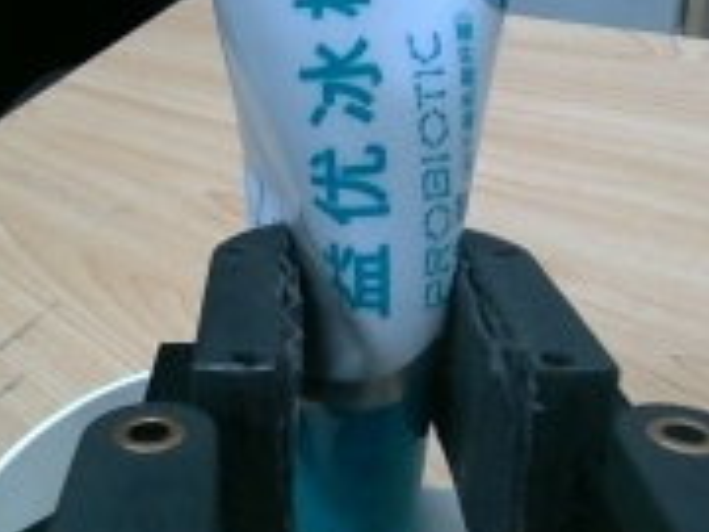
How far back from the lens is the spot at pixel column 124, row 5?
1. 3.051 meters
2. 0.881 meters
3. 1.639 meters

3

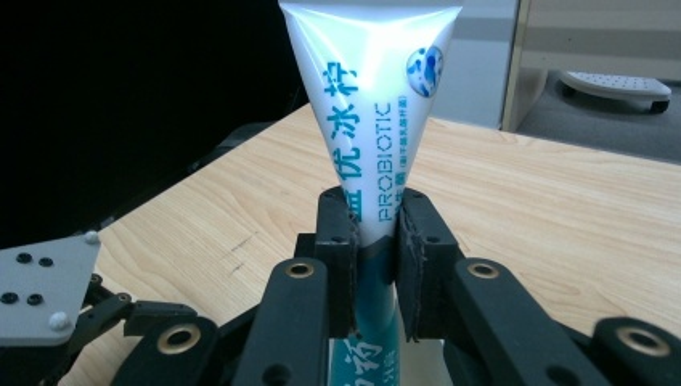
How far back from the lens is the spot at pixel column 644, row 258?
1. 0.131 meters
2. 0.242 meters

2

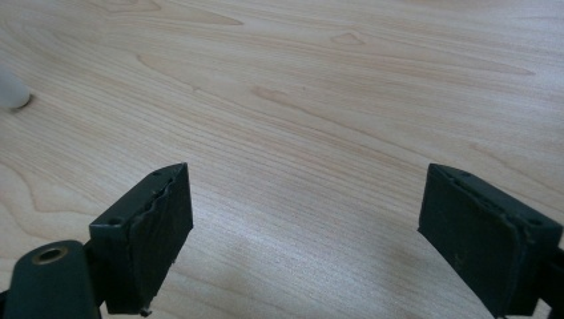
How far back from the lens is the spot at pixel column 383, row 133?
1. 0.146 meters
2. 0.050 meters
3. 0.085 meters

1

